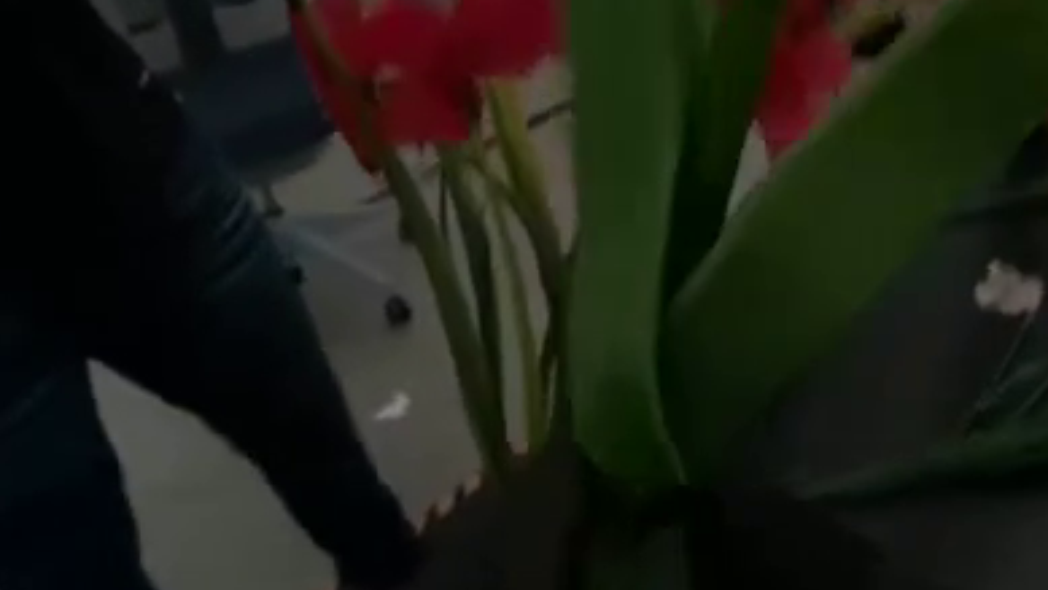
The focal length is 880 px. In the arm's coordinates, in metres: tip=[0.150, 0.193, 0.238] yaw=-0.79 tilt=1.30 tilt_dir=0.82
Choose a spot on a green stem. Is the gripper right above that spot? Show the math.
Green stem: pixel (618, 297)
Going straight down, the gripper lands at: (642, 477)
Gap right in the image ≈ 0.001 m
Gap up in the image ≈ -0.001 m
Image right, in the arm's axes = (cos(yaw), sin(yaw)) = (cos(-0.79), sin(-0.79)) = (0.704, -0.710)
Image up, in the arm's axes = (-sin(yaw), cos(yaw)) = (0.710, 0.704)
Move = gap right · image right + gap up · image up = 0.001 · (0.704, -0.710) + (-0.001) · (0.710, 0.704) = (0.000, -0.001) m
Goal = tip + move = (0.150, 0.193) + (0.000, -0.001) = (0.150, 0.192) m
Length of the move = √(0.000² + (-0.001)²) = 0.001 m
Lined up (within 0.02 m)? 0.001 < 0.02, so yes
